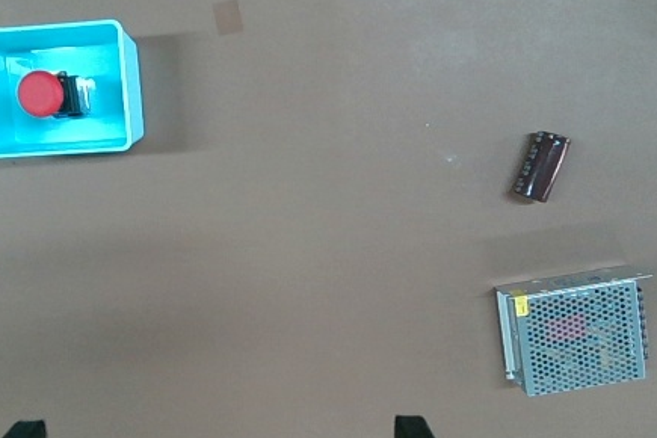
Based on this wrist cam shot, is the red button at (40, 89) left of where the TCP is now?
yes

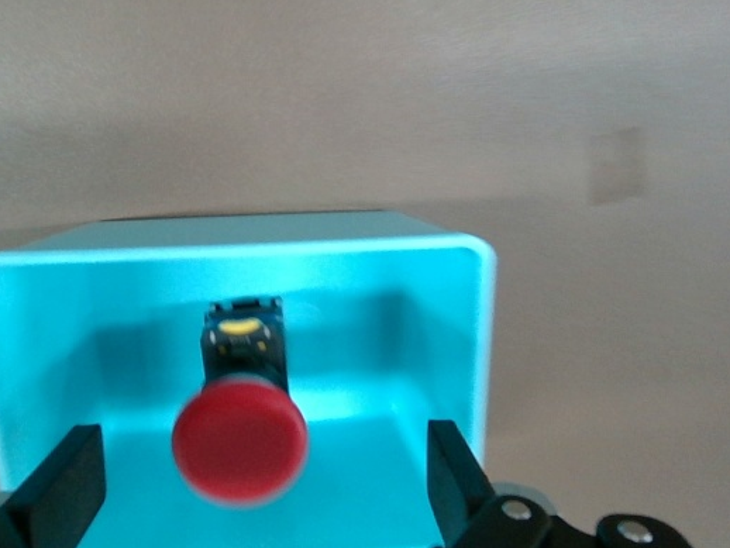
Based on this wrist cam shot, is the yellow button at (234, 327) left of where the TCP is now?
yes

